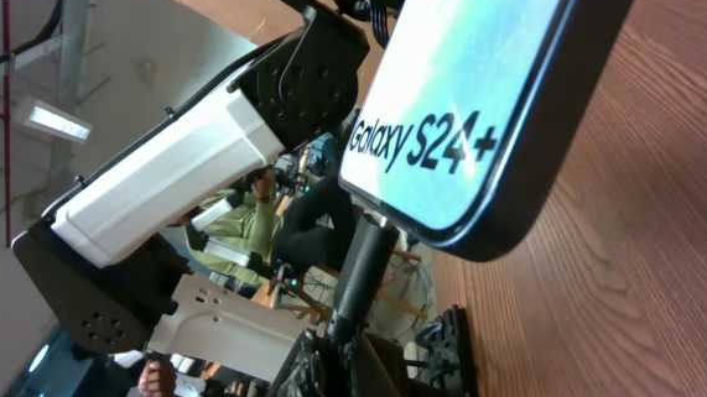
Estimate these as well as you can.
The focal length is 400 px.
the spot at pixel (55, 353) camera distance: 400.6cm.
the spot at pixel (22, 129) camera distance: 344.4cm.
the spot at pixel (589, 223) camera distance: 44.1cm.
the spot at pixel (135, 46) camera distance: 346.3cm.
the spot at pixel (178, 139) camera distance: 26.0cm.
